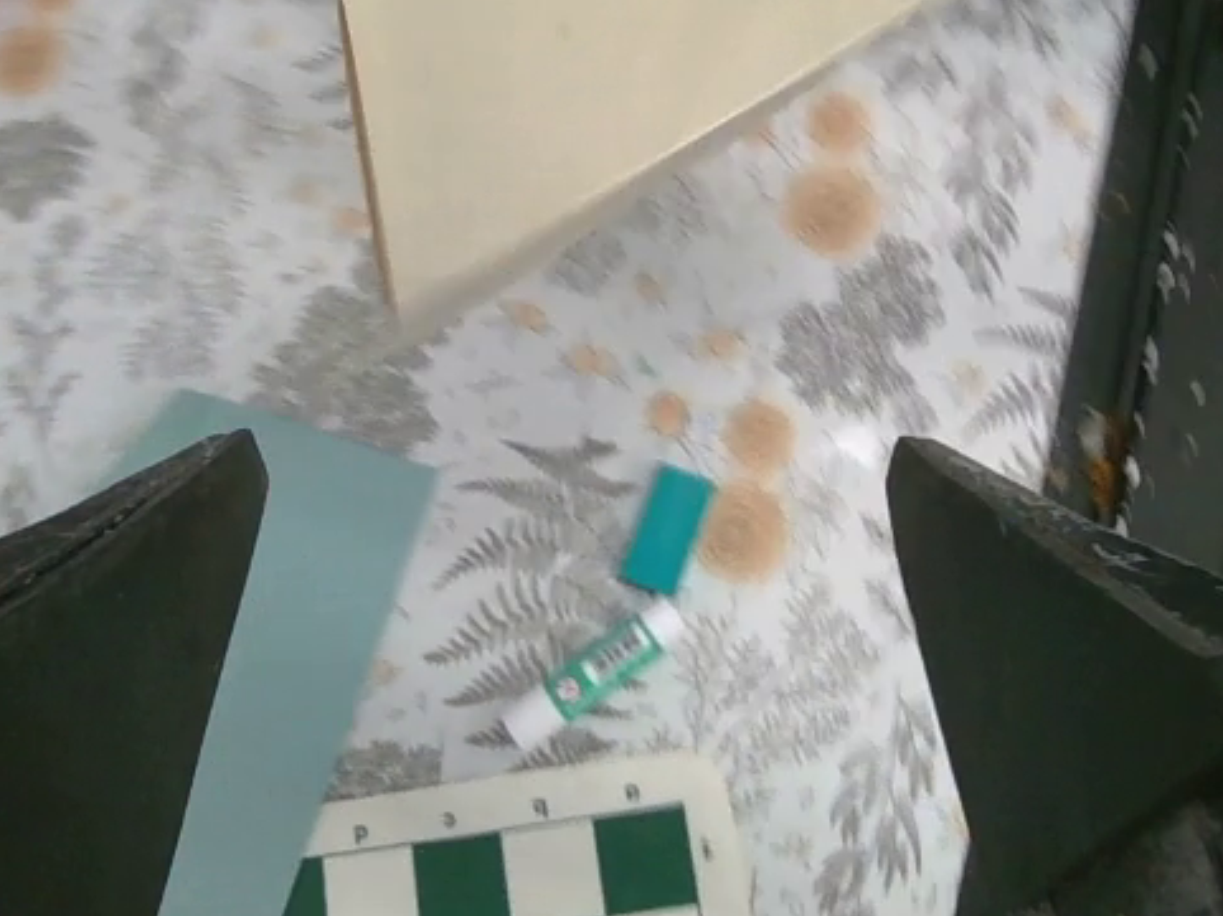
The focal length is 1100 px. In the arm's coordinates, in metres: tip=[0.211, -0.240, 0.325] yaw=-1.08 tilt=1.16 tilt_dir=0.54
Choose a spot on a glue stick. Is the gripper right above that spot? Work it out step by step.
Glue stick: at (633, 645)
Going straight down, the gripper lands at: (663, 582)
Offset right in the picture ≈ -0.013 m
Offset up in the picture ≈ -0.025 m
Picture right, in the arm's axes = (cos(yaw), sin(yaw)) = (cos(-1.08), sin(-1.08)) = (0.471, -0.882)
Picture up, in the arm's axes = (-sin(yaw), cos(yaw)) = (0.882, 0.471)
Move = offset right × picture right + offset up × picture up = -0.013 × (0.471, -0.882) + (-0.025) × (0.882, 0.471) = (-0.028, 0.000) m
New position = tip + move = (0.211, -0.240) + (-0.028, 0.000) = (0.183, -0.240) m
Length of the move = √((-0.028)² + 0.000²) = 0.028 m
Lined up (within 0.02 m)? 0.028 ≥ 0.02, so no
